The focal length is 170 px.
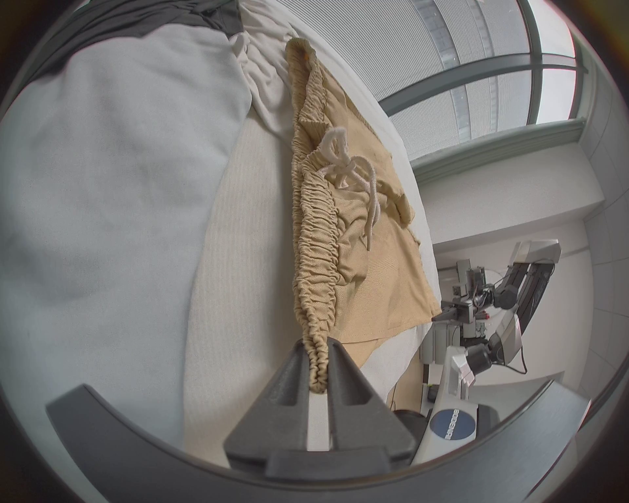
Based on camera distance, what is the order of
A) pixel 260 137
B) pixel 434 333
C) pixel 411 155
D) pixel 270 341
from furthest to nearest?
pixel 434 333
pixel 411 155
pixel 260 137
pixel 270 341

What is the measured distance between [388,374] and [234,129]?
0.342 metres

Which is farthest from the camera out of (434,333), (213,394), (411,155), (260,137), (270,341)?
(434,333)

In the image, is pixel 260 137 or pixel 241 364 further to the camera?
pixel 260 137

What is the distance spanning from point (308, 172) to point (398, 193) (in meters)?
0.229

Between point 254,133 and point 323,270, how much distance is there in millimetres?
123

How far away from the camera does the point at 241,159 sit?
0.107 metres

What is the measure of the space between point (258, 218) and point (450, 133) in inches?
79.11

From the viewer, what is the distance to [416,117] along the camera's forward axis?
1.069 m

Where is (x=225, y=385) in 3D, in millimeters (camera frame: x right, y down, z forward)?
(-48, 72, 69)

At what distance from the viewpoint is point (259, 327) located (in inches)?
3.67

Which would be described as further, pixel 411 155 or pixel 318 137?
pixel 411 155

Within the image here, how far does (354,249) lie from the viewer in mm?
127

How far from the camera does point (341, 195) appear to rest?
0.440ft

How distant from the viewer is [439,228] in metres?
1.685

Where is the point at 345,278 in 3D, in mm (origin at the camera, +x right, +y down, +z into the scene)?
(20, 18, 110)

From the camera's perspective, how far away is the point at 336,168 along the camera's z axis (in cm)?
12.6

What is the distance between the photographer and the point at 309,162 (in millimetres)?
121

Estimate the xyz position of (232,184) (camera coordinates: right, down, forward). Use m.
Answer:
(-0.053, -0.043, 0.098)

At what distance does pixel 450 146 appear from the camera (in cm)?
125.9

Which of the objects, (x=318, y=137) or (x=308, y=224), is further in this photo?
(x=318, y=137)

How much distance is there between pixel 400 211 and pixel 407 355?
296 mm

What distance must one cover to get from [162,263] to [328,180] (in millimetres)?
118
